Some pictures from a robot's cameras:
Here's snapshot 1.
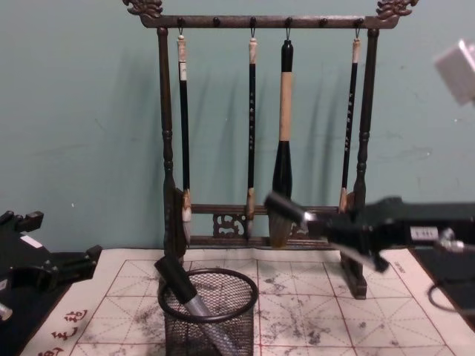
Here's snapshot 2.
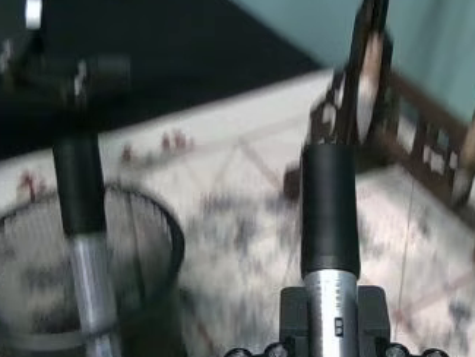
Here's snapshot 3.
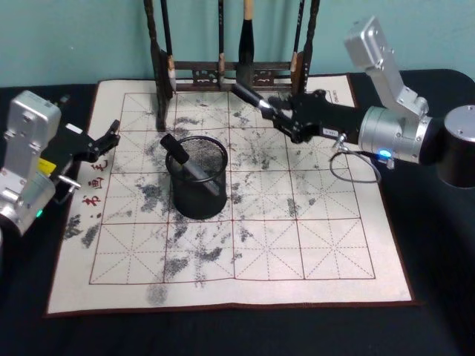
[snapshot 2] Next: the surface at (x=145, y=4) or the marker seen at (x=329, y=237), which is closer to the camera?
marker seen at (x=329, y=237)
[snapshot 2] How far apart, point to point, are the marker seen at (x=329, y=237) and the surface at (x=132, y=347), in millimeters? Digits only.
116
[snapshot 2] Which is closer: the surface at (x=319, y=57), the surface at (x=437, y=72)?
surface at (x=437, y=72)
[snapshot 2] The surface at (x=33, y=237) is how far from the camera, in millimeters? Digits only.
286
